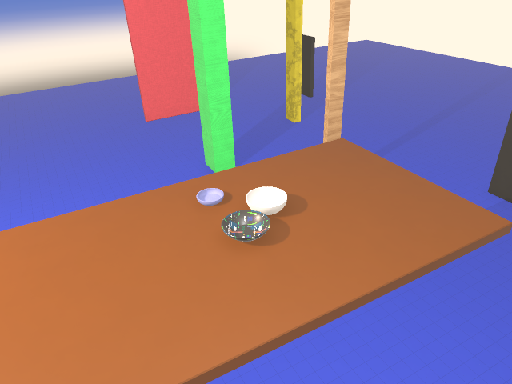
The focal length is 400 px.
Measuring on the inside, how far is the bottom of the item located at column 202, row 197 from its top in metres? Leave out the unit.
0.014
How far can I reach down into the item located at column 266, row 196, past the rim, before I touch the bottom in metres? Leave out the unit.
0.031
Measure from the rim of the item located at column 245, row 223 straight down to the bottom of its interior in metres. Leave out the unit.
0.025
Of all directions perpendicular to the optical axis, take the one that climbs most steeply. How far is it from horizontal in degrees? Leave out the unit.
60
